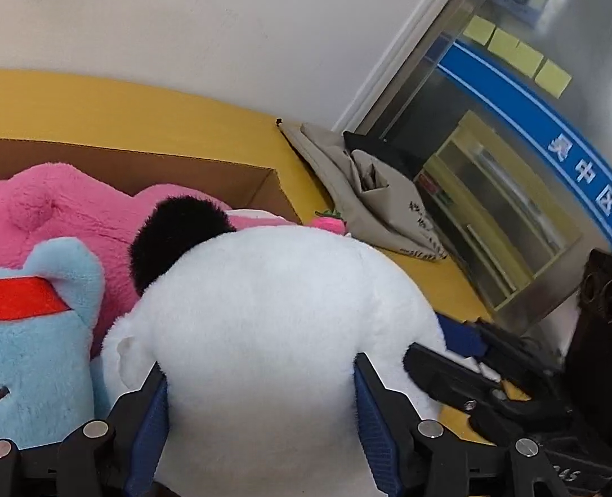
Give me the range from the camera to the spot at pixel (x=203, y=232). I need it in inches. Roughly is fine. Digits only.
5
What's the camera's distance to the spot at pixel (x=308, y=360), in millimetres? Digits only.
104
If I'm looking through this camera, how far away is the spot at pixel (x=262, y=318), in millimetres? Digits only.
106
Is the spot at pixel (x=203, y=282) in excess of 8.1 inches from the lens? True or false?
false
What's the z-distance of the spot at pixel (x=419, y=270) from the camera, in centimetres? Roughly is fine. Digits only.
60
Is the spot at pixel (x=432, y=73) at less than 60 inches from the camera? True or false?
true
